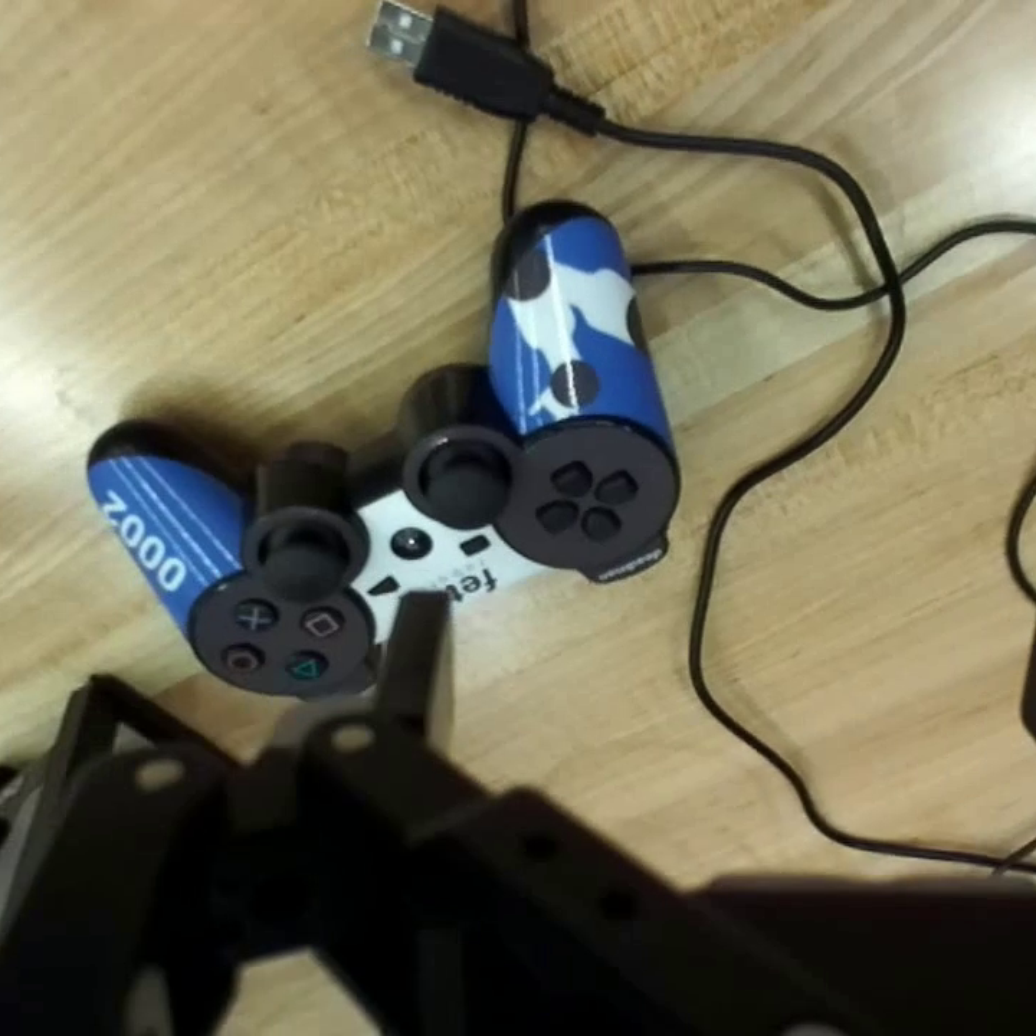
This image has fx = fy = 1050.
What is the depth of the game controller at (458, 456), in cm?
25.6
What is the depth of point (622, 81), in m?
0.254
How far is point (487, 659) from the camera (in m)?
0.340
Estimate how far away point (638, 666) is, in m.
0.345
